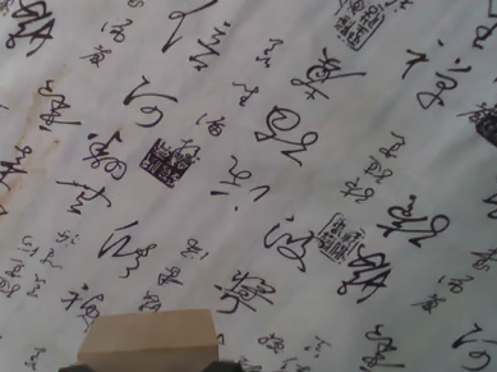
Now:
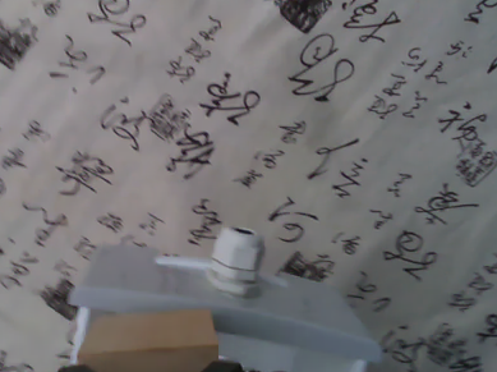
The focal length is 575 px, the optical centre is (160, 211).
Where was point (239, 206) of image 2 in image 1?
[418, 332]
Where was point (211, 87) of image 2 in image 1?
[393, 209]
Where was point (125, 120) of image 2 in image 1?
[291, 240]
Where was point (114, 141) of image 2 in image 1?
[278, 260]
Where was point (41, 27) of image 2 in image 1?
[204, 146]
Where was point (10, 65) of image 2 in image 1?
[169, 183]
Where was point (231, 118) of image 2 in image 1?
[413, 240]
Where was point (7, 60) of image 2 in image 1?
[166, 178]
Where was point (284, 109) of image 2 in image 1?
[477, 234]
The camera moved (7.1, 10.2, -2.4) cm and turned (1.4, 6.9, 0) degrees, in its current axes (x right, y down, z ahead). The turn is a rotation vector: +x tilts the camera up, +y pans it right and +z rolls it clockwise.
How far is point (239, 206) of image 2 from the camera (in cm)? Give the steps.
Same point in image 1: (418, 332)
Lens distortion: small
With the camera's turn undone = (418, 332) rotated by (-1.4, -6.9, 0) degrees = (340, 341)
Shift in y = 341 - 206 = 135 px
Pixels from centre = 341 - 211 = 130 px
Depth = (focal length · move down - pixels from centre · move ahead) / shift = (575 · 10.2 - 130 · (-2.4)) / 135 = (5865 - (-312)) / 135 = 6177 / 135 = 45.8 cm
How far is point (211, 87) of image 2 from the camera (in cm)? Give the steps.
Same point in image 1: (393, 209)
Lens distortion: small
With the camera's turn undone = (393, 209) rotated by (-1.4, -6.9, 0) degrees = (316, 223)
Shift in y = 223 - 87 = 136 px
Pixels from centre = 223 - 211 = 12 px
Depth = (focal length · move down - pixels from centre · move ahead) / shift = (575 · 10.2 - 12 · (-2.4)) / 136 = (5865 - (-28.8)) / 136 = 5893.8 / 136 = 43.3 cm
